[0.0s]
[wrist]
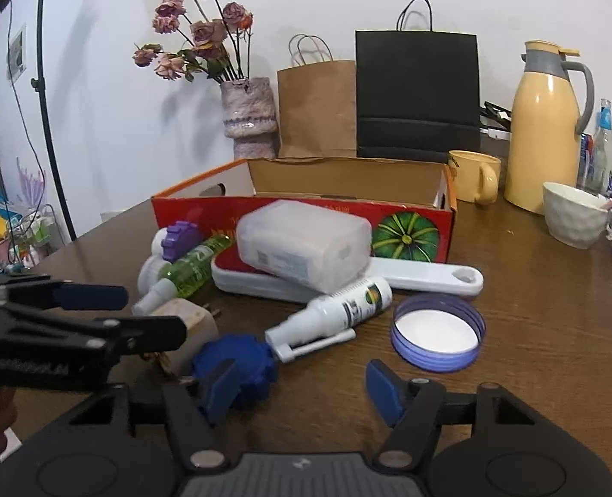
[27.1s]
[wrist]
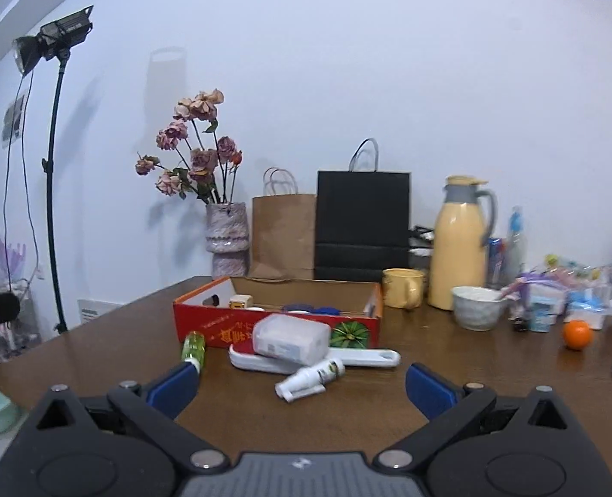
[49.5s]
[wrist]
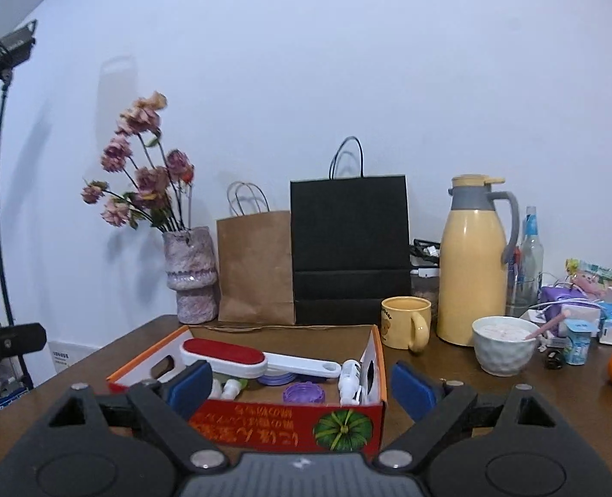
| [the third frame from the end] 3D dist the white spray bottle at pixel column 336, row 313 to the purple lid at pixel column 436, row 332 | 7.3 cm |
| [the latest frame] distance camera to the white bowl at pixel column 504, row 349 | 37.4 cm |
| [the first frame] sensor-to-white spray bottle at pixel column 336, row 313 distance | 20.8 cm |
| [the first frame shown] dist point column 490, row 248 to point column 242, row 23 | 58.5 cm |
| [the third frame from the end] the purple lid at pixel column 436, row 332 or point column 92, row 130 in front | the purple lid at pixel column 436, row 332 |
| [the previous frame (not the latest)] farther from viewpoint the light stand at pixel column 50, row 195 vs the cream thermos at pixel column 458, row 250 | the light stand |
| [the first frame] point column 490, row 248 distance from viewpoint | 33.1 cm |
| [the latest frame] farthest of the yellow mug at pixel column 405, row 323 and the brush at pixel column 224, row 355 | the yellow mug |
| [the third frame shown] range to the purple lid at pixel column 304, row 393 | 37.9 cm |
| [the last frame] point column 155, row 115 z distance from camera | 54.6 cm |
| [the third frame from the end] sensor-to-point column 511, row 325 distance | 21.1 cm |
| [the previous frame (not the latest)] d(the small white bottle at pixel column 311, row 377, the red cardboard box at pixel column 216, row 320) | 19.0 cm |
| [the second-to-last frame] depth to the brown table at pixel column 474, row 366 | 40.9 cm |
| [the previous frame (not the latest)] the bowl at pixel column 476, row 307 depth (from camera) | 53.3 cm |
